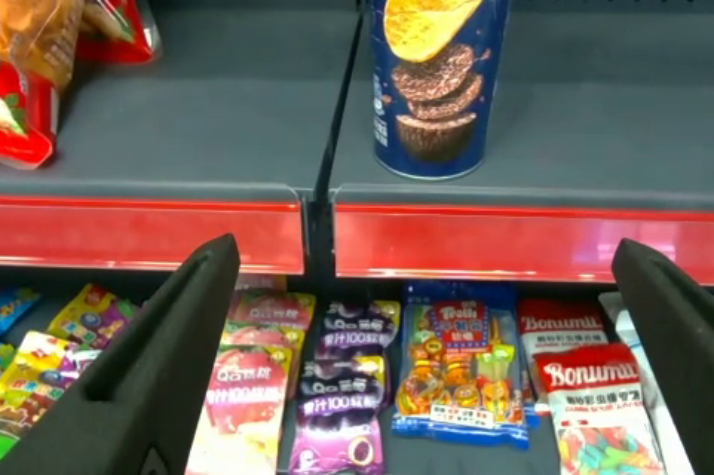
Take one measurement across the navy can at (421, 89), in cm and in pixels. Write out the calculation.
Actual size ≈ 6.1 cm
Opposite edges: (373, 89), (493, 89)
Size in the image = 493 − 373 = 120 px
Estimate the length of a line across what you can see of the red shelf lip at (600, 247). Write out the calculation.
Actual size ≈ 3.9 cm
Opposite edges: (600, 281), (602, 210)
Size in the image = √((602 − 600)² + (281 − 210)²) = 71 px
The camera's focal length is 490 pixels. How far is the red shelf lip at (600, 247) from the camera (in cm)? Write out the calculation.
Depth = focal length × actual size ÷ size in the image = 490 × 3.9 ÷ 71 = 26.9 cm
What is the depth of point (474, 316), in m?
0.67
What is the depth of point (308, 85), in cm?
35.4
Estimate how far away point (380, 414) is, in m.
0.61
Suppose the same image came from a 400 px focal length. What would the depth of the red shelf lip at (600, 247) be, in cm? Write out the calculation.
Depth = focal length × actual size ÷ size in the image = 400 × 3.9 ÷ 71 = 22.0 cm
